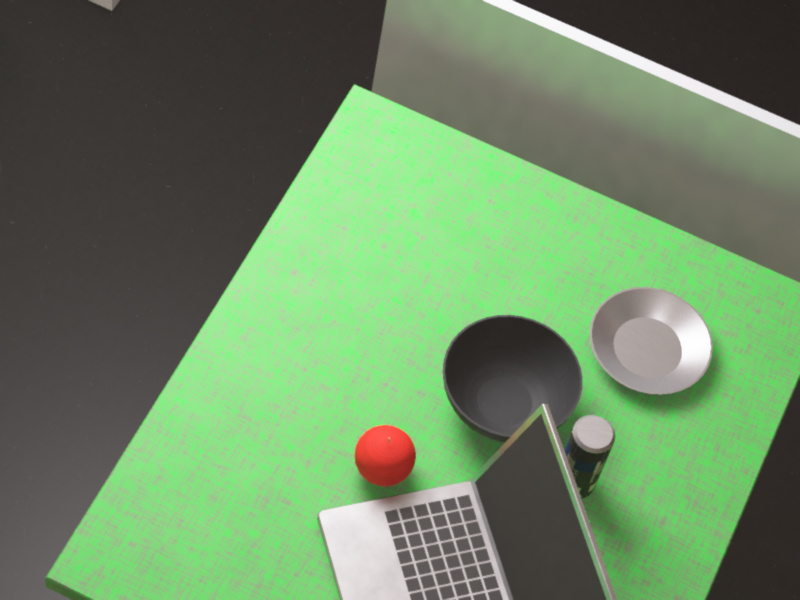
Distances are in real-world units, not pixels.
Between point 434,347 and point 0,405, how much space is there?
46.26 inches

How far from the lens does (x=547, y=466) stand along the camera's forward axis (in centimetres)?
252.1

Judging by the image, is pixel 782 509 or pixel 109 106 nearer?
pixel 782 509

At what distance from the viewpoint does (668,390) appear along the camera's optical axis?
2.757m

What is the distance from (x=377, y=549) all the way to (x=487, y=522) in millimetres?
143

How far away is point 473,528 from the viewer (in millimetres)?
2628

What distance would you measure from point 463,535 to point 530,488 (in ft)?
0.408

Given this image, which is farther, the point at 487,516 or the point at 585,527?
the point at 487,516

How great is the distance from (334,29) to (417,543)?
5.960 ft

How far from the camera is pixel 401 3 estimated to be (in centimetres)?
299.9

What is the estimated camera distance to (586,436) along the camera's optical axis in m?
2.576

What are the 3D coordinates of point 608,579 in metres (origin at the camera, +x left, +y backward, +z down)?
(-0.240, -2.422, 0.322)

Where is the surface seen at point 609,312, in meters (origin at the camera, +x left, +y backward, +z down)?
(-0.280, -2.818, 0.017)

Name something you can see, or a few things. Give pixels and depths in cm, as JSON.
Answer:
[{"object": "bowl", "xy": [510, 374], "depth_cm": 276.1}]

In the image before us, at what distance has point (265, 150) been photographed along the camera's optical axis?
403.3cm

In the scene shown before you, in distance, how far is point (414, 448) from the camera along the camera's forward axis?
2.635 meters

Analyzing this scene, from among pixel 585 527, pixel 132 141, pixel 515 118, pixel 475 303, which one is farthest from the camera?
pixel 132 141

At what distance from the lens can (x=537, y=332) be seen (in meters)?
2.740
